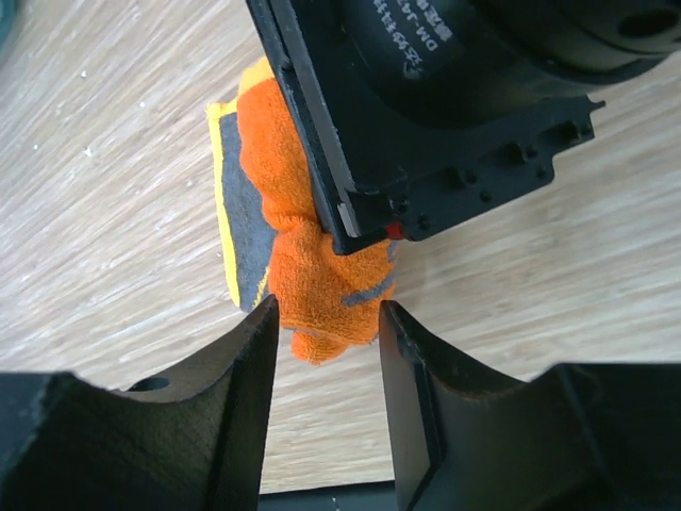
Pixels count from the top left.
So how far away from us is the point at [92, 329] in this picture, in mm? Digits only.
330
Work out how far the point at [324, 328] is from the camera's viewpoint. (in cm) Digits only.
16.9
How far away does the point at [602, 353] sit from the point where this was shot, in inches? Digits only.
6.9
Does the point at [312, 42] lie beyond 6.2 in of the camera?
no
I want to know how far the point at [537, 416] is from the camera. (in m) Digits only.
0.042
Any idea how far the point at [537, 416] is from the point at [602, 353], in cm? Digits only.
16.2
